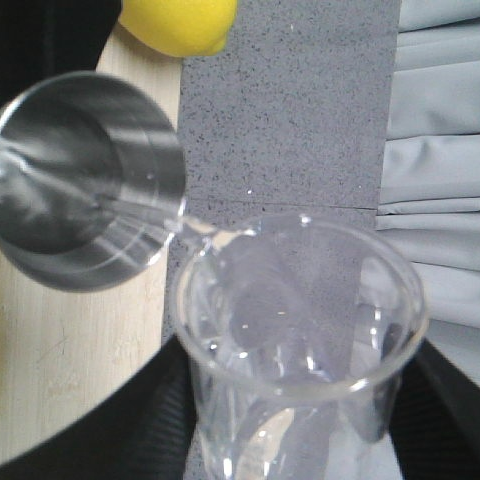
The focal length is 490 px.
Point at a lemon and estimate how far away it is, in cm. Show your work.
Position in the image: (175, 27)
Endpoints: (126, 28), (229, 28)
Size in pixels = 229 - 126 = 103 px
Actual size ≈ 5.3 cm
Distance from the camera = focal length · actual size / size in pixels = 490 · 5.3 / 103 = 25.2 cm
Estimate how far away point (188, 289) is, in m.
0.10
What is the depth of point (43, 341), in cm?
26.8
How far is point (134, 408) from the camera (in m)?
0.08
